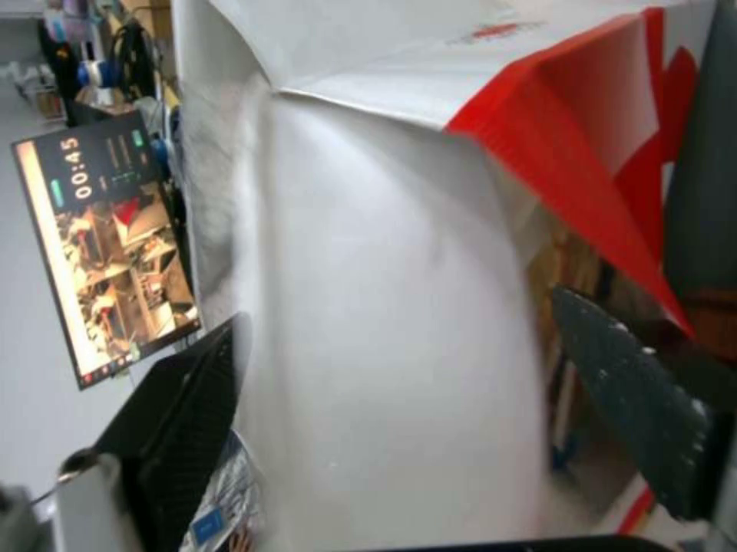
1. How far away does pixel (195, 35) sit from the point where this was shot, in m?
0.242 m
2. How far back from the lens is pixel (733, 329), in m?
0.303 m
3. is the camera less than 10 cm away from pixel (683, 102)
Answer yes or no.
no
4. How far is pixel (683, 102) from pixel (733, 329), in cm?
14.6 cm
